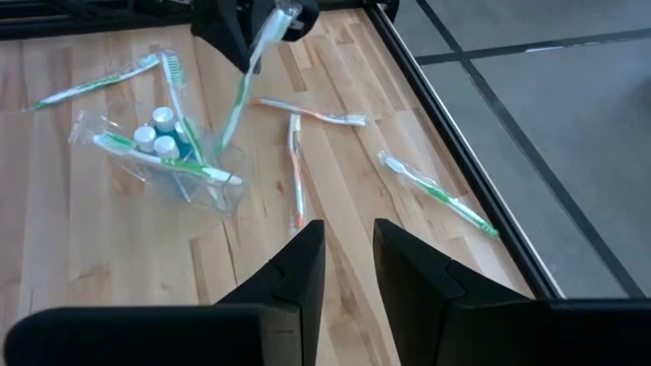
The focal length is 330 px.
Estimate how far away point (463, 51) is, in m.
2.009
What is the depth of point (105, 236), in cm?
39.7
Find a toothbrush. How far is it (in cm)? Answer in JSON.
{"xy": [401, 168], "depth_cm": 49.0}
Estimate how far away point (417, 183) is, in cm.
48.3
